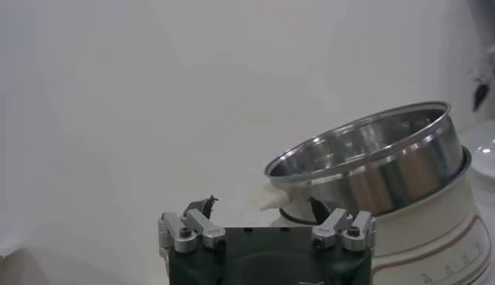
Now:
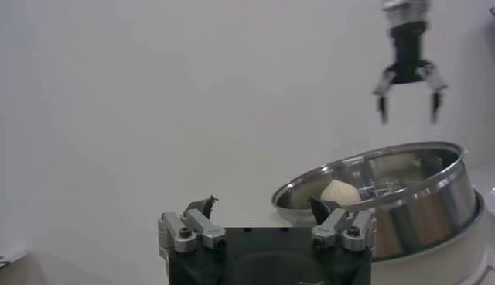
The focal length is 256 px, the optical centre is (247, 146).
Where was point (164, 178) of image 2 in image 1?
[157, 162]
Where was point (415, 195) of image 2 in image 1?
[404, 151]
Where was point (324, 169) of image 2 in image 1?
[315, 140]
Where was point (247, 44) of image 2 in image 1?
[230, 20]
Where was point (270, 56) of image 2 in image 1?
[255, 31]
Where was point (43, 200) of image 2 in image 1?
[36, 193]
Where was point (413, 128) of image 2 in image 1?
[402, 97]
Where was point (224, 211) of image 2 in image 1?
[220, 190]
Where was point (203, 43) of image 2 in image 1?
[186, 22]
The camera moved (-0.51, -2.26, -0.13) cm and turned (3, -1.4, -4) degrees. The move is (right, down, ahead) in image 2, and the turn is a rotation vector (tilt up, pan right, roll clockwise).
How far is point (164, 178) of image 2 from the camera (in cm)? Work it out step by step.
In image 1: (157, 162)
Lens distortion: small
Without the rotation = (157, 162) rotated by (-3, 1.4, 4) degrees = (162, 169)
Parallax in y = 169 - 178 = -9 px, too small to triangulate
Estimated depth ≈ 68.8 cm
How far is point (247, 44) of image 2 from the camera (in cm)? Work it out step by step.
In image 1: (230, 20)
Lens distortion: small
Without the rotation = (230, 20) rotated by (-3, 1.4, 4) degrees = (245, 36)
Parallax in y = 36 - 44 = -8 px, too small to triangulate
Estimated depth ≈ 72.7 cm
